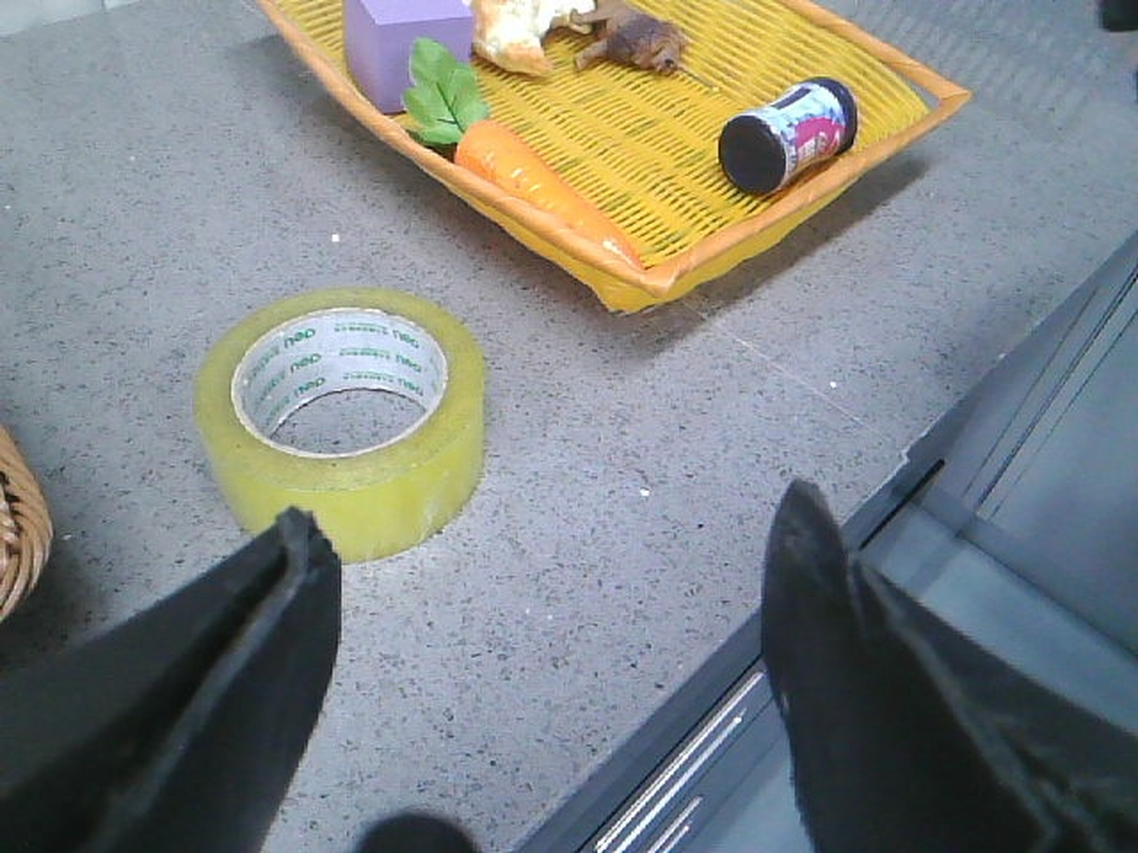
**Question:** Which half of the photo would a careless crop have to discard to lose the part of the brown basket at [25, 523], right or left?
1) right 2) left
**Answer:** 2

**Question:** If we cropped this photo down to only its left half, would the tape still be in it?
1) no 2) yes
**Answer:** 2

